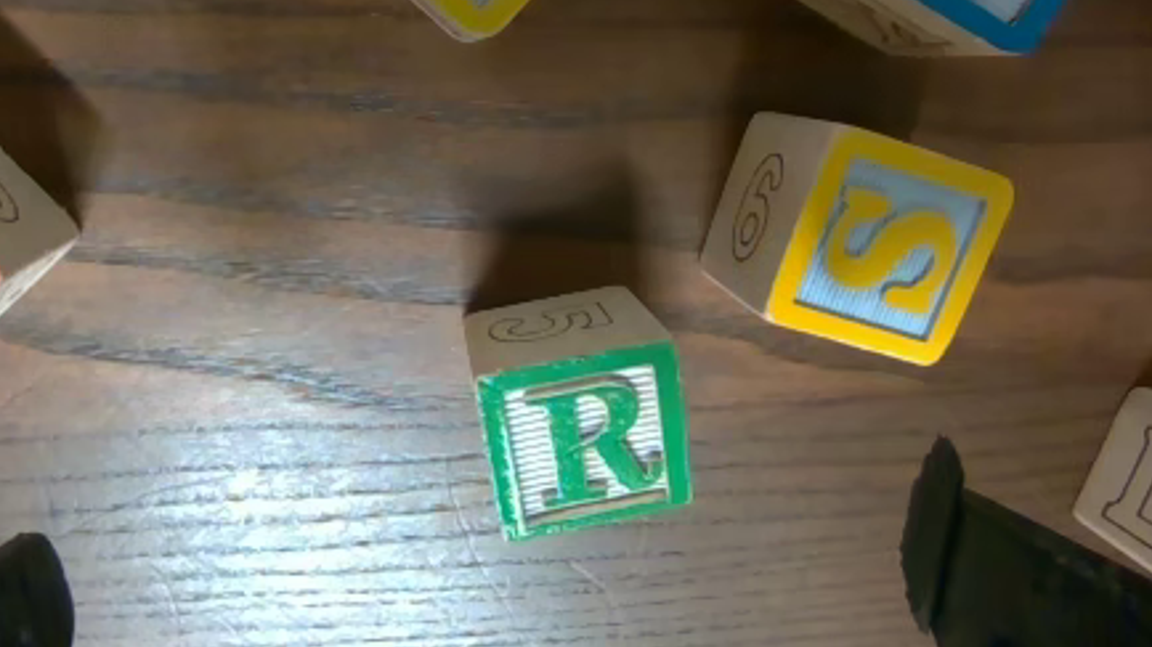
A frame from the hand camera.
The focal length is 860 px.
From the look of it, the green-faced cube at x=574, y=359 is 124 mm from the camera.
The real width of the green-faced cube at x=574, y=359 is roughly 30 mm.
